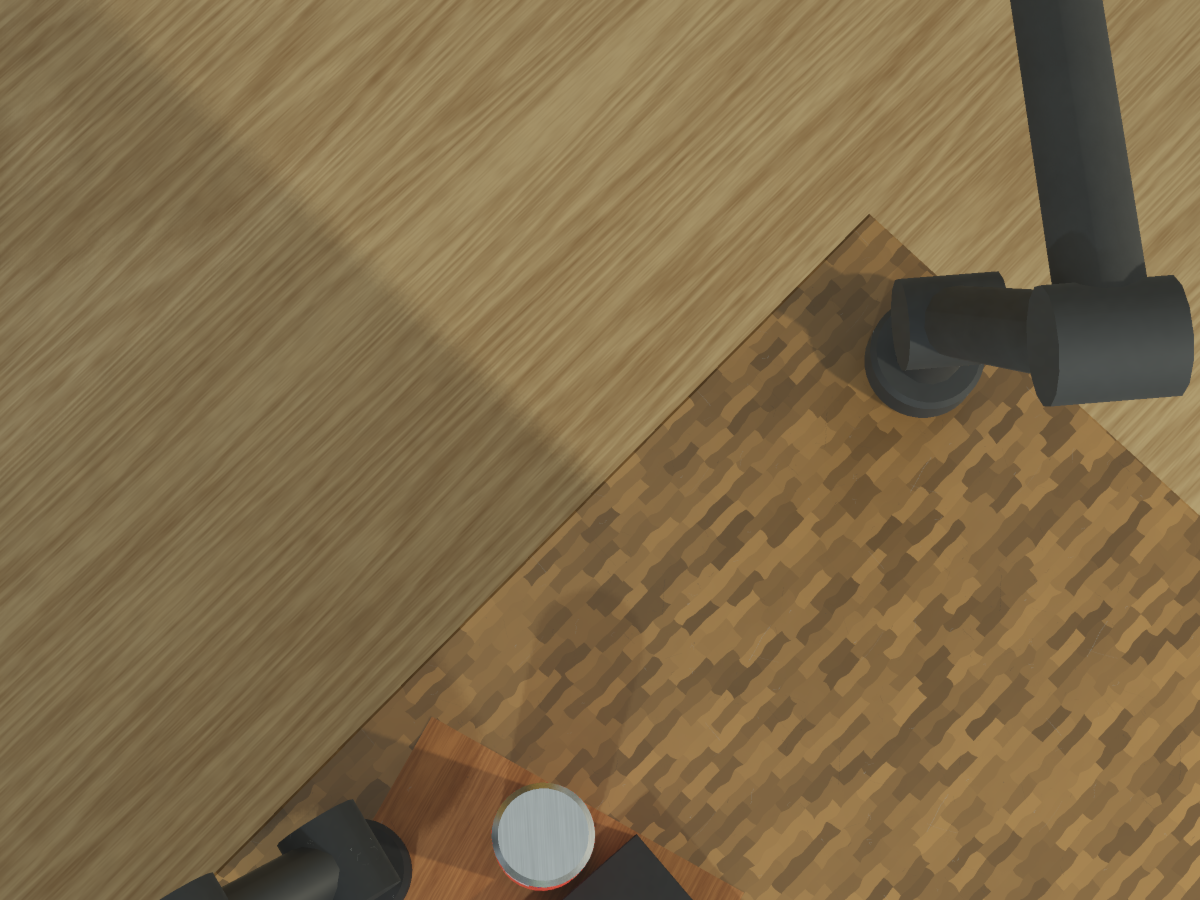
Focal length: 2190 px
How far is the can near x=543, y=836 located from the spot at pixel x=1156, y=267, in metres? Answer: 1.4m.
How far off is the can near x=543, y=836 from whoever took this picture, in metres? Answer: 1.4m.
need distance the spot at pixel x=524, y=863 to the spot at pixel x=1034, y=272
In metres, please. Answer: 1.3m.
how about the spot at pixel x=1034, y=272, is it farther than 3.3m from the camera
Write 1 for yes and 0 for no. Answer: 0
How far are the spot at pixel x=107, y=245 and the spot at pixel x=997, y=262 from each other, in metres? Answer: 1.0m.
